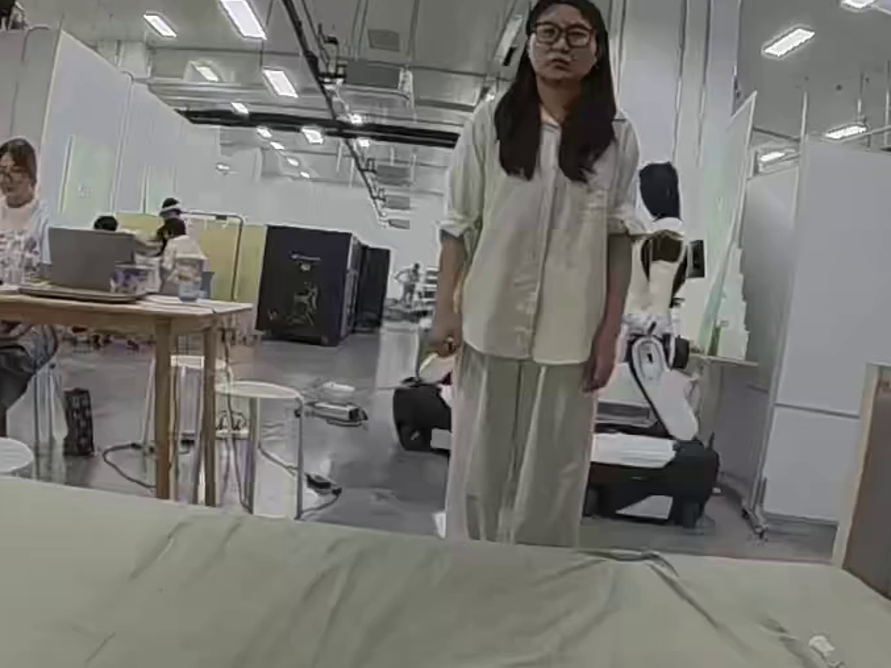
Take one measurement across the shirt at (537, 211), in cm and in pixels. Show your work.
Physical size ≈ 54.7 cm
Edges: (520, 359), (548, 121)
Size in pixels = sqrt((548 - 520)^2 + (359 - 121)^2) = 240 px
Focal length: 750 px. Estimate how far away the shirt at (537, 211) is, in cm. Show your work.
Depth = focal length * physical size / size in pixels = 750 * 54.7 / 240 = 170.9 cm
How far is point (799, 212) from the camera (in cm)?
298.2
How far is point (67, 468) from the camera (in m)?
2.846
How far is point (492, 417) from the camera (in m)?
1.704
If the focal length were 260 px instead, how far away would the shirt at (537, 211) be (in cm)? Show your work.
Depth = focal length * physical size / size in pixels = 260 * 54.7 / 240 = 59.3 cm
